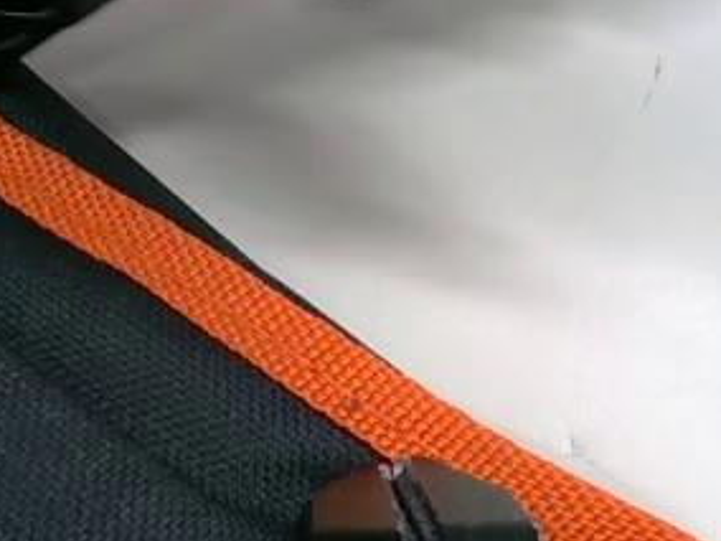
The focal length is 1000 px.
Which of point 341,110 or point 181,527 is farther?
point 341,110

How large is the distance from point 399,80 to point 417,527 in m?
0.08

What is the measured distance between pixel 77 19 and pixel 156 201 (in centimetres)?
2.4

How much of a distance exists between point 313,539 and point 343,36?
9.3 cm

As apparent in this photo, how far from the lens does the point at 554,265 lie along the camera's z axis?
132 mm

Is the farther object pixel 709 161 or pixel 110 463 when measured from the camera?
pixel 709 161

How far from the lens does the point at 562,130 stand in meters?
0.14

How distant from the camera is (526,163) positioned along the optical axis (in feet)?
0.46

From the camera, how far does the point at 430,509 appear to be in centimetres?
8.4

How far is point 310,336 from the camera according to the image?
0.11 meters

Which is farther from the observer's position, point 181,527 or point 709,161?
point 709,161

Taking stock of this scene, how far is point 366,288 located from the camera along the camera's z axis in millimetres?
130

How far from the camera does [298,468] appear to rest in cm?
9.8

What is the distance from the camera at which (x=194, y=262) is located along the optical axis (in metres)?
0.12

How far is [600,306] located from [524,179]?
0.02 m

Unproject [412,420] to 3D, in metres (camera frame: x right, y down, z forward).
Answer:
(0.005, 0.016, 0.105)

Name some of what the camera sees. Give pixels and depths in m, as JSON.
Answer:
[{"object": "orange hem", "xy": [262, 333], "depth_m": 0.110}]

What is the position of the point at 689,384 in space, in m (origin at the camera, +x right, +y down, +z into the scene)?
(0.040, 0.014, 0.124)
